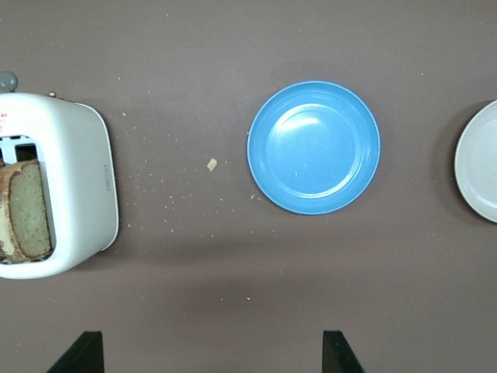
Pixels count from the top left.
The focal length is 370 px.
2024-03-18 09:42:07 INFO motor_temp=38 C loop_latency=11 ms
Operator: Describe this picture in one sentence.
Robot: Seen from above, a white toaster holding bread, a blue plate and part of a white plate sit on a grey-brown surface scattered with crumbs.
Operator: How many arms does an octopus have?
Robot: An octopus has eight arms.
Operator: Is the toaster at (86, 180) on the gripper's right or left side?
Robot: Left
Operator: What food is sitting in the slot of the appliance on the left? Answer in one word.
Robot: Bread
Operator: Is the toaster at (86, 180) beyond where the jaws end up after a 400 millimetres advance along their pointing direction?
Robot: No
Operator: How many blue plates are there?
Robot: One blue plate
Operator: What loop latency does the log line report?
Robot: 11 ms
